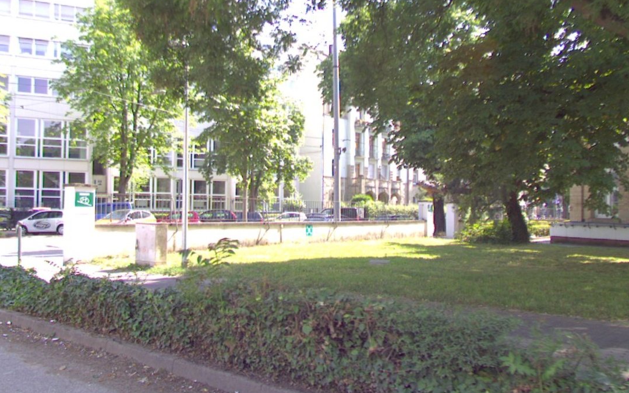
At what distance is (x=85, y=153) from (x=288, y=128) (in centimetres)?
2478

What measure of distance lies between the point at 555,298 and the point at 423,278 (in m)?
2.72

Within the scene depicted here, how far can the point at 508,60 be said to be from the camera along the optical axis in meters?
12.7

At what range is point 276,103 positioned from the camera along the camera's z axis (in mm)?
23892

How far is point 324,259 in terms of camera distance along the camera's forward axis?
1503 centimetres

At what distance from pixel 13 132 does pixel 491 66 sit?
3831 centimetres

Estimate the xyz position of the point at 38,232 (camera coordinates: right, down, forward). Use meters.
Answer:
(-15.89, 2.00, 32.45)

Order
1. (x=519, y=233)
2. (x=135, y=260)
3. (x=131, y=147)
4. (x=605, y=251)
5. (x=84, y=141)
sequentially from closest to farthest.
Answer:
(x=135, y=260)
(x=605, y=251)
(x=519, y=233)
(x=131, y=147)
(x=84, y=141)

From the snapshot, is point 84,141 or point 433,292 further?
point 84,141

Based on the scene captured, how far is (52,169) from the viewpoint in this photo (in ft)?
138

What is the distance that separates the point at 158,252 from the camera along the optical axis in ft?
40.4

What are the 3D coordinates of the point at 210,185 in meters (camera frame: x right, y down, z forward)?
(-8.48, -0.86, 46.69)

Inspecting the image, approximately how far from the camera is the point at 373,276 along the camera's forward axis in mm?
10908

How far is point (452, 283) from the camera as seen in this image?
9701 mm

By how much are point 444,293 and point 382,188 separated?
210ft

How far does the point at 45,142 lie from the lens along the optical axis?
1646 inches

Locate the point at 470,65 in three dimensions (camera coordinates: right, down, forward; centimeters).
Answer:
(322, -265, 1231)

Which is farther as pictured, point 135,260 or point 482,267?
point 135,260

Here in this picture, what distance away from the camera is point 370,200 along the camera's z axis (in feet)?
212

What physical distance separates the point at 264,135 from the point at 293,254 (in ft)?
27.5

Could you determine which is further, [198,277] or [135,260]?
[135,260]

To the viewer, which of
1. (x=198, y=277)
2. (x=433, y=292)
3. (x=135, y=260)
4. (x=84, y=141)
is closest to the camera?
(x=433, y=292)

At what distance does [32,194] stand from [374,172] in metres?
43.4
